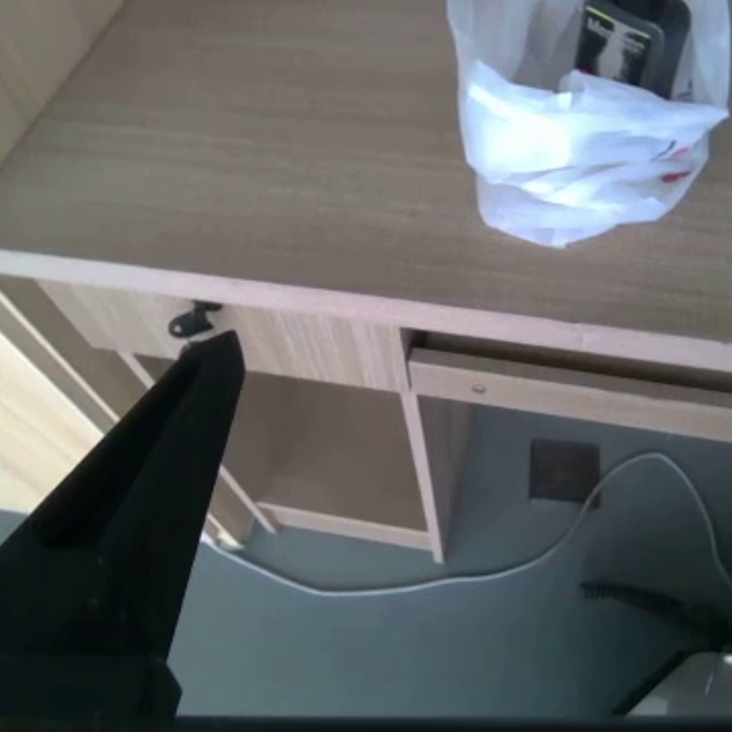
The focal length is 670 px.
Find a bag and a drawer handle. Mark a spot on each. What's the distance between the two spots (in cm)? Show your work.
Bag: pixel (584, 149), depth ≈ 36.0 cm
Drawer handle: pixel (181, 328), depth ≈ 43.9 cm
Gap across the image ≈ 26.2 cm
Depth gap = 43.9 − 36.0 = 7.9 cm
Distance = √(gap across the image² + depth gap²) = √(26.2² + 7.9²) = 27.4 cm
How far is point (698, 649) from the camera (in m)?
0.867
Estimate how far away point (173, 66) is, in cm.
51.8
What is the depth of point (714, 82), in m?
0.388
